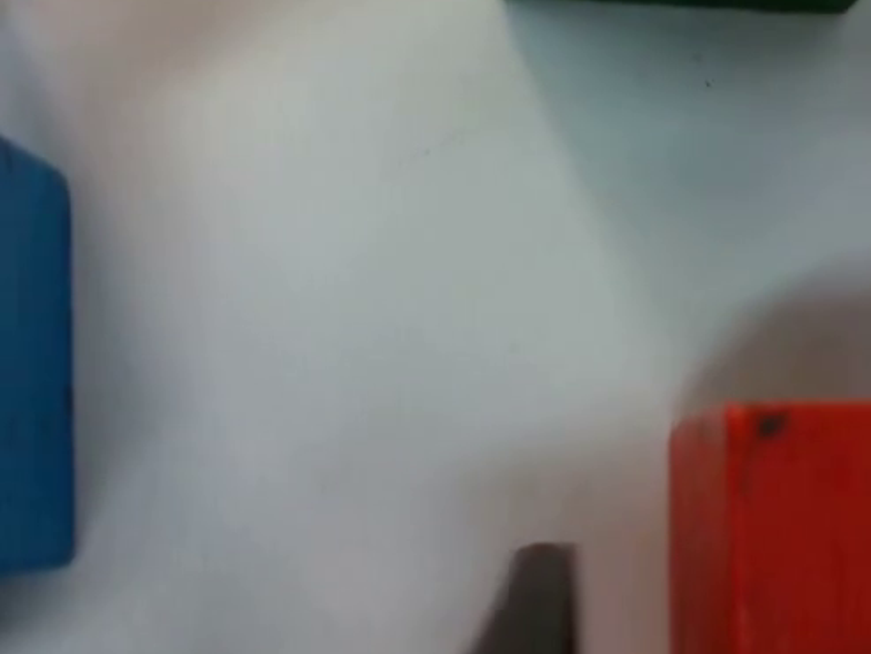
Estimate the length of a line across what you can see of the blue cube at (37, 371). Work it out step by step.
Physical size ≈ 4.8 cm
Endpoints: (37, 161), (37, 570)
Size in pixels = 570 - 161 = 409 px
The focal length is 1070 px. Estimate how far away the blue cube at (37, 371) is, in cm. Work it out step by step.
Depth = focal length · physical size / size in pixels = 1070 · 4.8 / 409 = 12.6 cm
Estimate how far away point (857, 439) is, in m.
0.083
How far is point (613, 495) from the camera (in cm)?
13.2
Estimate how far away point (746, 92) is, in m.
0.139
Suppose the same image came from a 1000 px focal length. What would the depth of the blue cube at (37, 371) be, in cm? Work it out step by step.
Depth = focal length · physical size / size in pixels = 1000 · 4.8 / 409 = 11.7 cm
